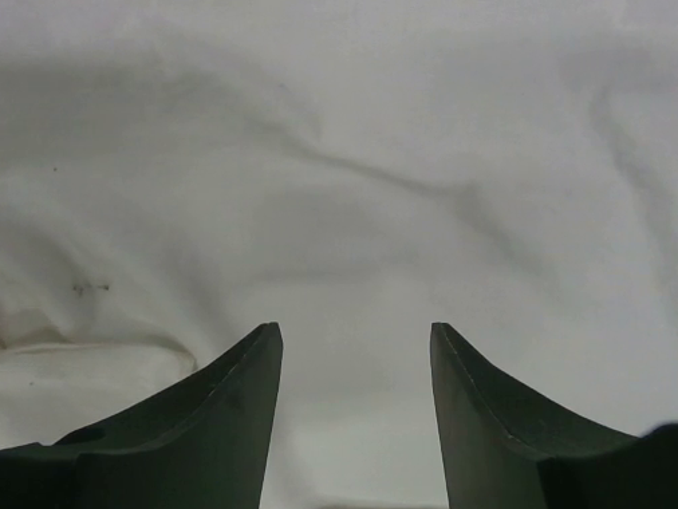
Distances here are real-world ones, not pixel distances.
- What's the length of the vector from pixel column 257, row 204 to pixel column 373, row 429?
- About 10.7 cm.
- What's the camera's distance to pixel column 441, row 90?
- About 19.2 cm.
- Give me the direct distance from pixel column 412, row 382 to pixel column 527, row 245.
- About 7.4 cm.
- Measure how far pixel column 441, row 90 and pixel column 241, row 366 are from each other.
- About 12.9 cm.
